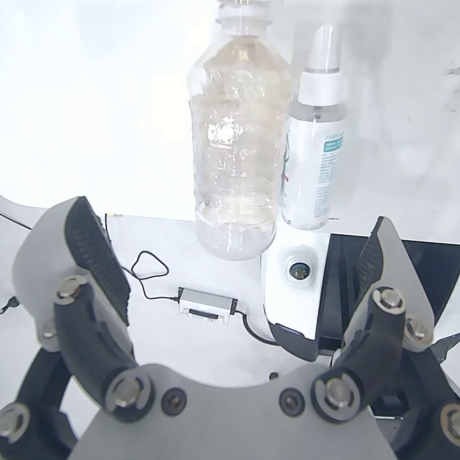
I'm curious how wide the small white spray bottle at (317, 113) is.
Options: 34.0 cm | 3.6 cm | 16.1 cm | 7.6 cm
3.6 cm
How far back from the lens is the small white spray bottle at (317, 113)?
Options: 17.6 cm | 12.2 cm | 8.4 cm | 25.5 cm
17.6 cm
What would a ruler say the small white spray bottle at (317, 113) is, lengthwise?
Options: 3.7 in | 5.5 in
5.5 in
